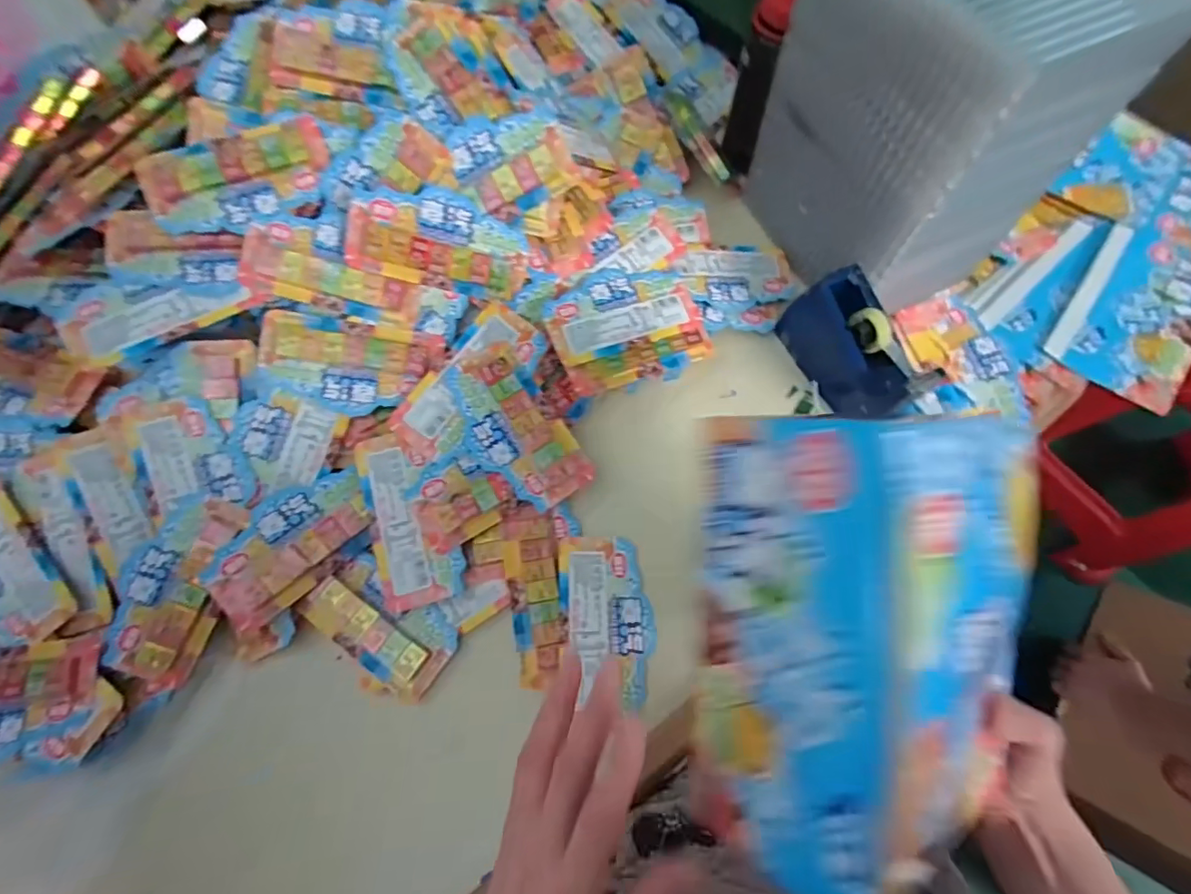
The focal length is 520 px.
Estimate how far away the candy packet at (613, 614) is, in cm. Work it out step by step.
Opposite edges: (598, 539), (635, 711)
Actual size ~ 14.5 cm
Size in pixels = sqrt((635 - 598)**2 + (711 - 539)**2) = 176 px
Depth = focal length * actual size / size in pixels = 520 * 14.5 / 176 = 42.8 cm
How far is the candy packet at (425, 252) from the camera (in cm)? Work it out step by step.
Opposite edges: (347, 219), (528, 256)
Actual size ~ 15.7 cm
Size in pixels = sqrt((528 - 347)**2 + (256 - 219)**2) = 185 px
Depth = focal length * actual size / size in pixels = 520 * 15.7 / 185 = 44.1 cm
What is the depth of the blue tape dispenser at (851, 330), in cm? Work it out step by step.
Opposite edges: (806, 289), (905, 412)
Actual size ~ 14.2 cm
Size in pixels = sqrt((905 - 806)**2 + (412 - 289)**2) = 158 px
Depth = focal length * actual size / size in pixels = 520 * 14.2 / 158 = 46.7 cm
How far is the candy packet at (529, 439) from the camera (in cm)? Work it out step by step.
Opposite edges: (454, 364), (568, 498)
Actual size ~ 15.2 cm
Size in pixels = sqrt((568 - 454)**2 + (498 - 364)**2) = 176 px
Depth = focal length * actual size / size in pixels = 520 * 15.2 / 176 = 44.9 cm
